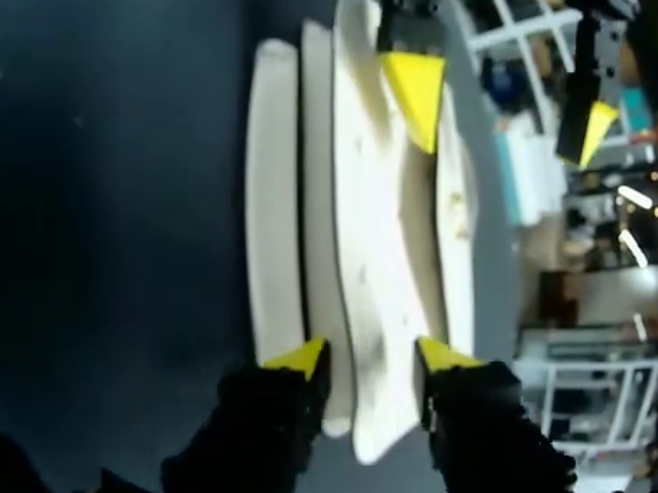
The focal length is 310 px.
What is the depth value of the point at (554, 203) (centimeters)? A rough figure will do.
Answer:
131 centimeters
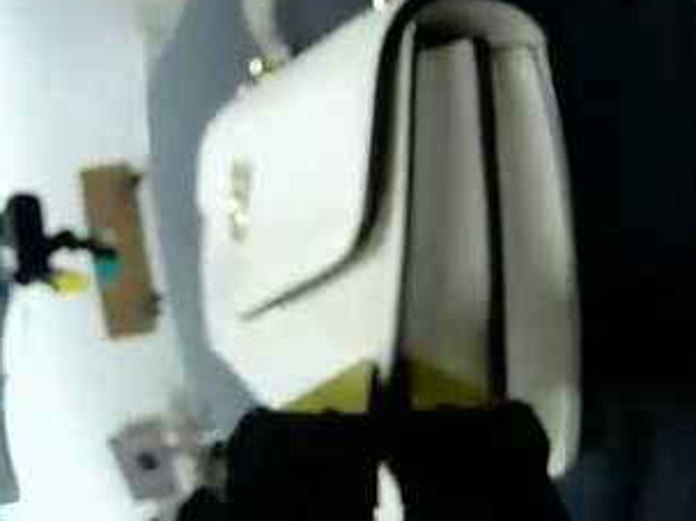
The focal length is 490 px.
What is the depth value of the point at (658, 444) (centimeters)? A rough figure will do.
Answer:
10 centimeters
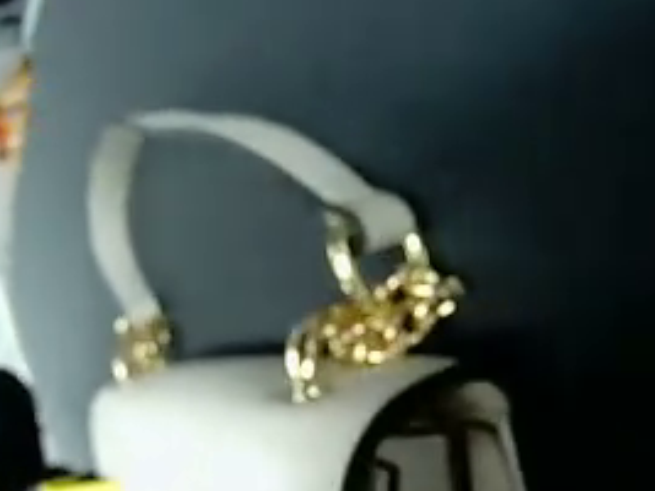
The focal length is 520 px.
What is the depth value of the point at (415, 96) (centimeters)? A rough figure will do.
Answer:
10 centimeters
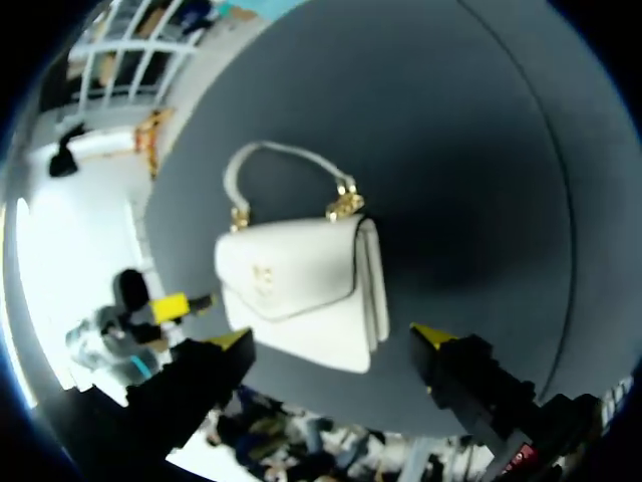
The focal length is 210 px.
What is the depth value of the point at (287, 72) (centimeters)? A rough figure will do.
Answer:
18 centimeters
